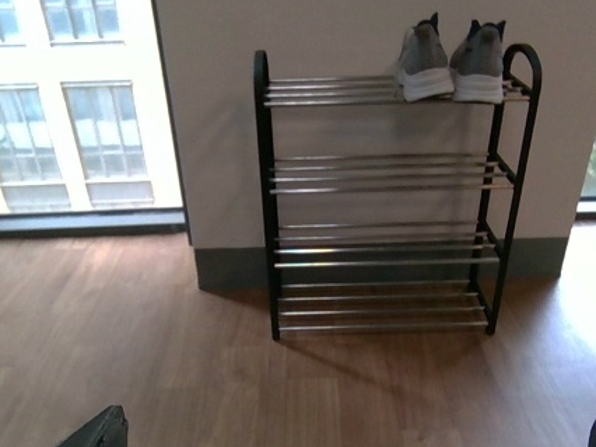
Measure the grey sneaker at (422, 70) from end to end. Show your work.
True size ≈ 12.3 cm
Edges: (412, 27), (428, 95)
Apparent size = √((428 − 412)² + (95 − 27)²) = 70 px
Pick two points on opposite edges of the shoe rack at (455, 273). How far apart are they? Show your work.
True size ≈ 49.6 cm
Edges: (262, 195), (522, 188)
Apparent size = √((522 − 262)² + (195 − 188)²) = 260 px
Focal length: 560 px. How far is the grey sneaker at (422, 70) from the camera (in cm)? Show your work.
Distance = focal length × true size ÷ apparent size = 560 × 12.3 ÷ 70 = 98.4 cm
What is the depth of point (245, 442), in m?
0.92
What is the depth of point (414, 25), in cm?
101.8
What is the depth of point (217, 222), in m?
1.24
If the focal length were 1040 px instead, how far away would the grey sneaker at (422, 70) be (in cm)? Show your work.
Distance = focal length × true size ÷ apparent size = 1040 × 12.3 ÷ 70 = 182.7 cm
